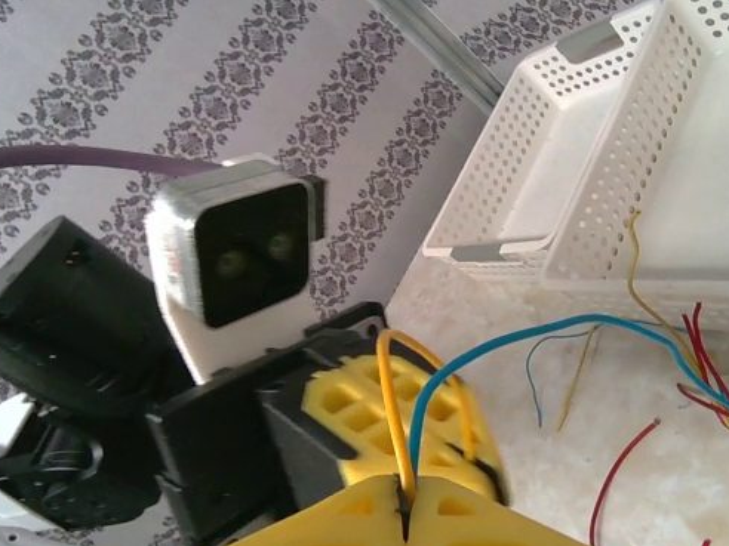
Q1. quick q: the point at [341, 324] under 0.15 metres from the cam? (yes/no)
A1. no

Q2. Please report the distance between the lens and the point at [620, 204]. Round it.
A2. It's roughly 51 centimetres from the lens.

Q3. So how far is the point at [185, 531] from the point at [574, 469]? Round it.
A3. roughly 34 centimetres

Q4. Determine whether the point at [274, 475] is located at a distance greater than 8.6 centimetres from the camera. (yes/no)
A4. yes

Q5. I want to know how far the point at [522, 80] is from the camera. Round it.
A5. Roughly 73 centimetres.

